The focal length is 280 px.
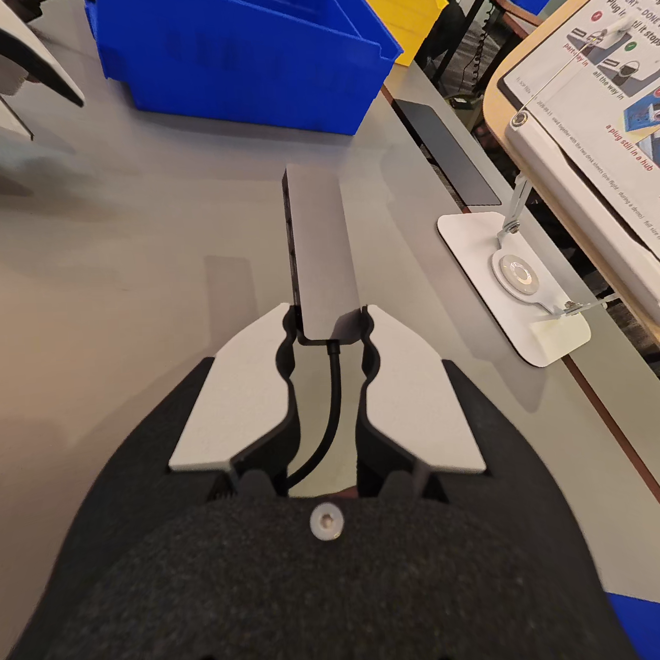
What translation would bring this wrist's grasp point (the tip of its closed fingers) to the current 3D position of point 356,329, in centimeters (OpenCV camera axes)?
(1.3, 1.0, -0.8)

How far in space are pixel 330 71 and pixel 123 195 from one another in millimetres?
253

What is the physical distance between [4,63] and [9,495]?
0.881 ft

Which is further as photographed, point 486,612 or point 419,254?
point 419,254

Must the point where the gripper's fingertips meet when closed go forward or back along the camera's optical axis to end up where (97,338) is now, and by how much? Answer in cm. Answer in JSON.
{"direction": "forward", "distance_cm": 3.7}

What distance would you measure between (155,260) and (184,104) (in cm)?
19.1

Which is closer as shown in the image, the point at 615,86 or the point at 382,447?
the point at 382,447

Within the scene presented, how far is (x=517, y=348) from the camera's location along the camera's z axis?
1.028ft

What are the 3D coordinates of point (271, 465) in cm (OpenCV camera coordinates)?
(-1.5, 3.5, 7.1)

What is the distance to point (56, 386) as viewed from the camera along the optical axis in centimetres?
16.3

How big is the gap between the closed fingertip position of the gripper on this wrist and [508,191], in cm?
52.9

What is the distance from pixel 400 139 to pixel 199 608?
0.543 metres

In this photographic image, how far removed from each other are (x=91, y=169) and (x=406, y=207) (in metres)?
0.328

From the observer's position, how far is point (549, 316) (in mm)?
361

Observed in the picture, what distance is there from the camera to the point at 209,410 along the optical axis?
2.93 inches

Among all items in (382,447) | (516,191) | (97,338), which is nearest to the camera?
(382,447)

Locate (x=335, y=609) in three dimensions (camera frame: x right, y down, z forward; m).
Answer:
(0.001, 0.040, 0.040)

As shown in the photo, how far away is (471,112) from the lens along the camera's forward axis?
7.789 feet

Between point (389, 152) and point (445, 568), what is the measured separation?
47.9 centimetres

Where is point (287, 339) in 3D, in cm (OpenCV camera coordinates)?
(-1.6, 0.3, 10.1)

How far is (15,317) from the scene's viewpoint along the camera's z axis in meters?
0.171

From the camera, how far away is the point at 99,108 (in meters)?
0.262

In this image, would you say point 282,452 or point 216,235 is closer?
point 282,452

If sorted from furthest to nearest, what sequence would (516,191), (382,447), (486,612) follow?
(516,191) → (382,447) → (486,612)

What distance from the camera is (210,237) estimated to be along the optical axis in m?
0.243

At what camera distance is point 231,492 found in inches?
2.57

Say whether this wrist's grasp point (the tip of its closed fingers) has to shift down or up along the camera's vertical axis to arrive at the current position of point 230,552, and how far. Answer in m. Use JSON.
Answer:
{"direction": "down", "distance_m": 0.046}
